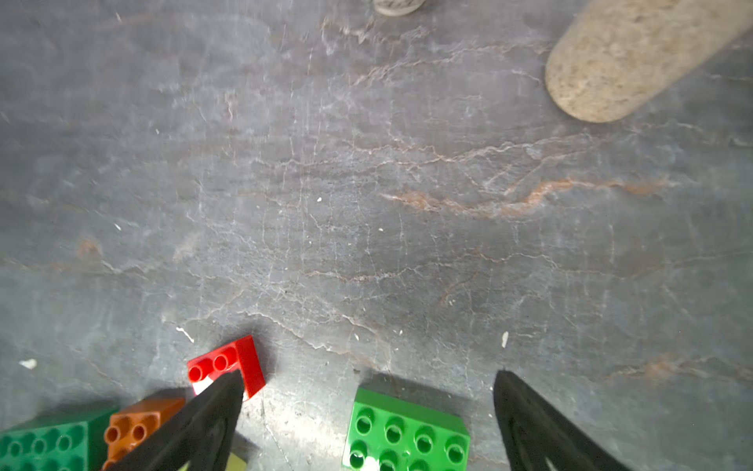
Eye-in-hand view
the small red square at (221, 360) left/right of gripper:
Left.
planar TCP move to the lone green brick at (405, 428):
Right by 19 millimetres, then down by 63 millimetres.
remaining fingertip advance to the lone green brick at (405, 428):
22 millimetres.
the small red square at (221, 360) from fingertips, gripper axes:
Left by 87 millimetres, then down by 42 millimetres, then forward by 44 millimetres.
